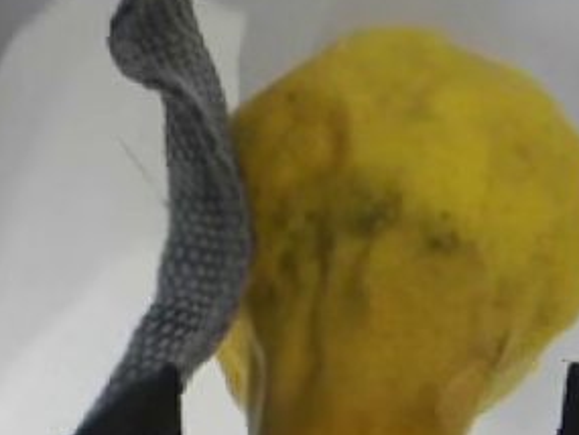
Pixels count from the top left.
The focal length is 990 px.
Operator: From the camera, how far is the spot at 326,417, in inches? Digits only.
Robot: 5.0
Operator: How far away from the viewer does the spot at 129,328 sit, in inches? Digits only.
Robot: 8.5
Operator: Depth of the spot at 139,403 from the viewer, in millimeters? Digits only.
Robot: 108
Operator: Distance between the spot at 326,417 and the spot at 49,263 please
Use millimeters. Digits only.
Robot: 105
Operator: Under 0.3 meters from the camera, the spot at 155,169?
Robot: yes
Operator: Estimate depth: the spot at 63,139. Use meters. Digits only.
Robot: 0.208
